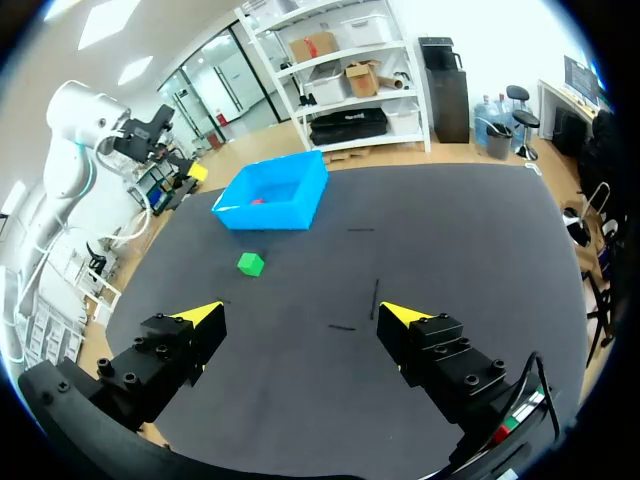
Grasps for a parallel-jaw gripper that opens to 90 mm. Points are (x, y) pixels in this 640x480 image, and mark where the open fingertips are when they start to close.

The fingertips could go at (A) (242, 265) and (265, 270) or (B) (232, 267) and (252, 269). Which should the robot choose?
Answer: A

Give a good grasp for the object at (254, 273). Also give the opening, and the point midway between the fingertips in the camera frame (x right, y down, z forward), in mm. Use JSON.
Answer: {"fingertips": [[246, 284], [260, 251]], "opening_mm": 72, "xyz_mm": [-101, 62, 373]}

